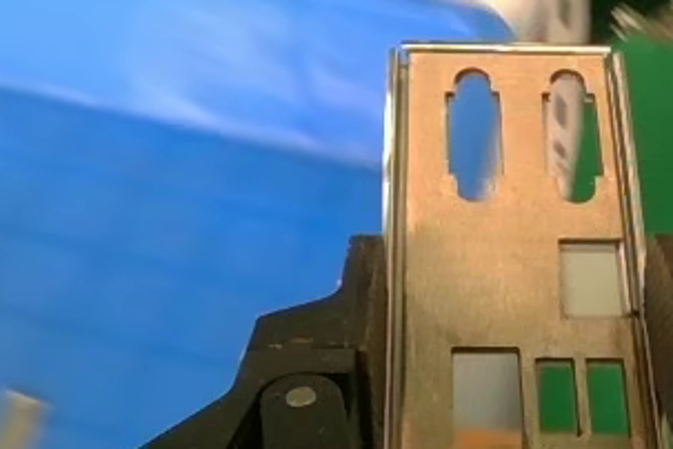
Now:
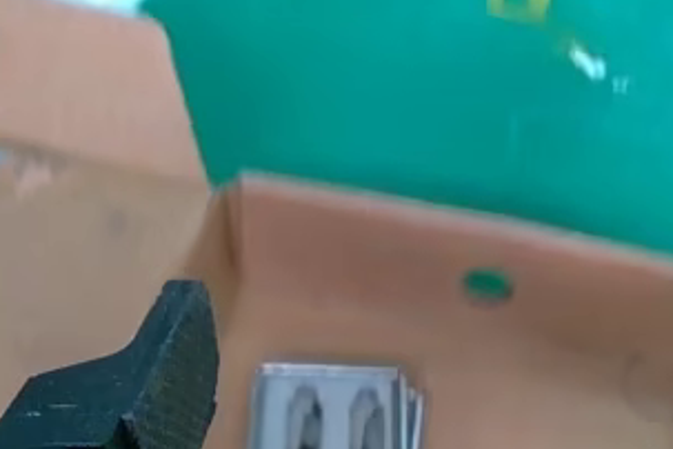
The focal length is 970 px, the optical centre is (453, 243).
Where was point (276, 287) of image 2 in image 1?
out of view
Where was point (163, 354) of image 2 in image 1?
on the gripper
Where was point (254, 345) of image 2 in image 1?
out of view
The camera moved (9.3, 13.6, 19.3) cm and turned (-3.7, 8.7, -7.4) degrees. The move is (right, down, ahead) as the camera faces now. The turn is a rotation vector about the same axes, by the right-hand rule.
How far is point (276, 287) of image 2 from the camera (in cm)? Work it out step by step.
In image 1: out of view, so can't triangulate
Depth ≈ 33.8 cm
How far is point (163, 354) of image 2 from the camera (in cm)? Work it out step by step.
In image 1: it moves with the camera, so can't triangulate
Depth ≈ 13.3 cm
